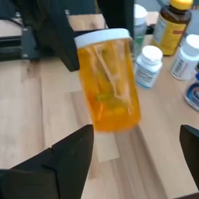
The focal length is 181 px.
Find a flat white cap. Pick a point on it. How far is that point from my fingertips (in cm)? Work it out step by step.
Where the fingertips would meet: pixel (139, 131), depth ~ 10.9 cm
Flat white cap: pixel (103, 37), depth ~ 11.7 cm
Ahead = object depth - fingertip depth = 11.7 - 10.9 = 0.8 cm
Right of the fingertips ~ -2.2 cm
Down from the fingertips ~ -5.9 cm
Straight-line distance = sqrt(ahead**2 + right**2 + down**2) = sqrt(0.8**2 + (-2.2)**2 + (-5.9)**2) = 6.3 cm
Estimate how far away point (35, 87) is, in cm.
42.4
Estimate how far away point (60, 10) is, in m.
0.109
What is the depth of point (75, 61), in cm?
12.4
